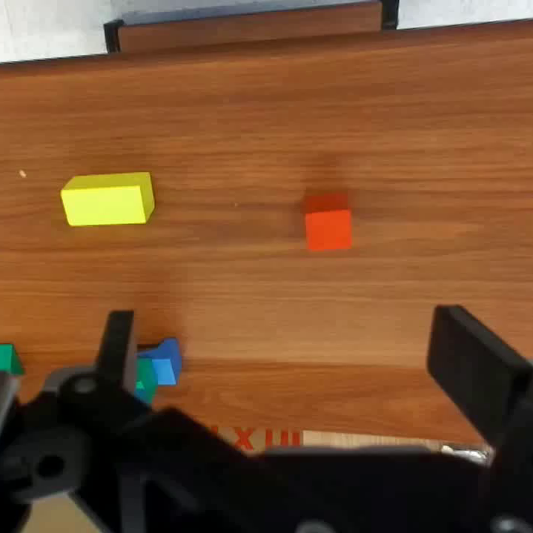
real length of the yellow block at (106, 199)? I need it in cm.
=> 6.5 cm.
Looking at the yellow block at (106, 199), how wide is it? I need it in cm.
=> 3.6 cm.
Planning a pinch grasp on the orange cube at (327, 208): how wide is it? I need it in cm.
=> 2.9 cm.
Distance of the yellow block at (106, 199) from the lens? I need it in cm.
=> 38.6 cm.
